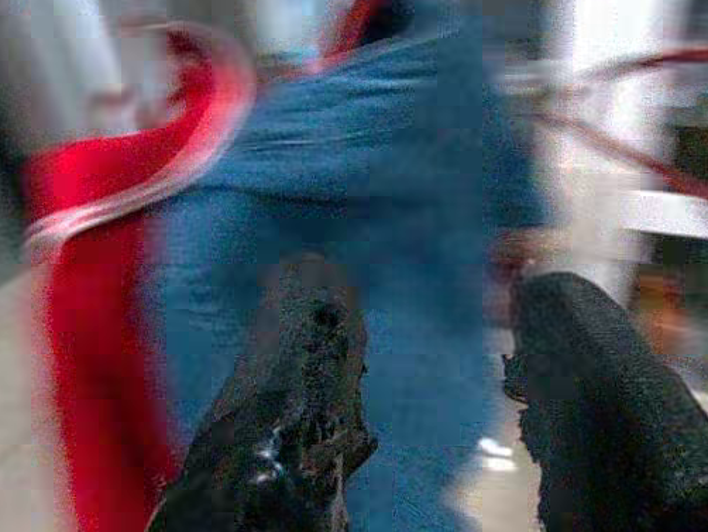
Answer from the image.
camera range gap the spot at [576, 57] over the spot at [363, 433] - 61.3 centimetres
